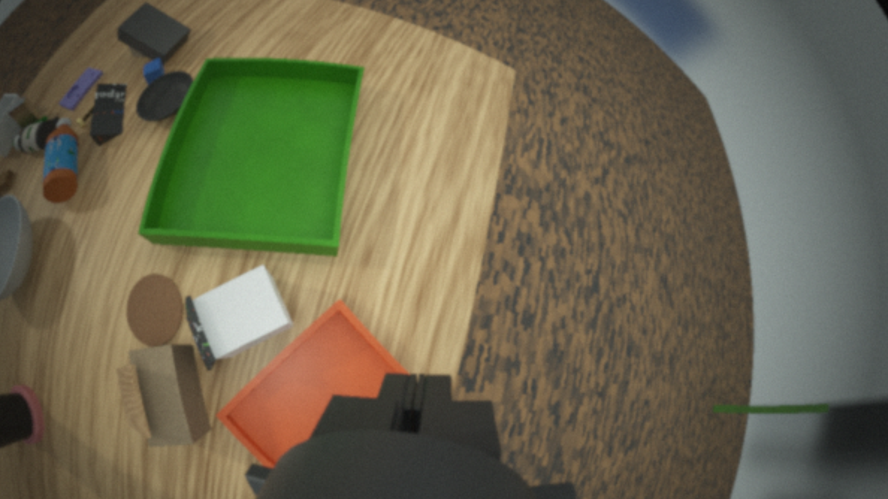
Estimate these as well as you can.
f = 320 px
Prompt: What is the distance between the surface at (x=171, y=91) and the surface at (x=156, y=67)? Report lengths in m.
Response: 0.059 metres

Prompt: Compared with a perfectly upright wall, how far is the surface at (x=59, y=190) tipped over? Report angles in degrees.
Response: 0°

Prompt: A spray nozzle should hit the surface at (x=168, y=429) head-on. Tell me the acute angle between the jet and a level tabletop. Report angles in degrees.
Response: 90°

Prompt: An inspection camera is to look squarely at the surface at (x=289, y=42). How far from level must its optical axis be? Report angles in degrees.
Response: 90°

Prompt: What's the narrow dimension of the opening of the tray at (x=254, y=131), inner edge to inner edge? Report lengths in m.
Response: 0.243 metres

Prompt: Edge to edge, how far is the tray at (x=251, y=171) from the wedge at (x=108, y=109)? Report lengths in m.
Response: 0.131 metres

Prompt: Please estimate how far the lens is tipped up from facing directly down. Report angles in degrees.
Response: 27°

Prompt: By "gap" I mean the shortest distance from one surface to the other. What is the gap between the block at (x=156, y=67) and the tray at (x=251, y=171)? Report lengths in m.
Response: 0.096 metres

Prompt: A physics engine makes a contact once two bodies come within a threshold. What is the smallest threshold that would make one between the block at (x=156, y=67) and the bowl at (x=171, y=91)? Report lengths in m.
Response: 0.017 metres

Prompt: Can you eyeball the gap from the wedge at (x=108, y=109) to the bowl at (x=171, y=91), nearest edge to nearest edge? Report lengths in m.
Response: 0.043 metres

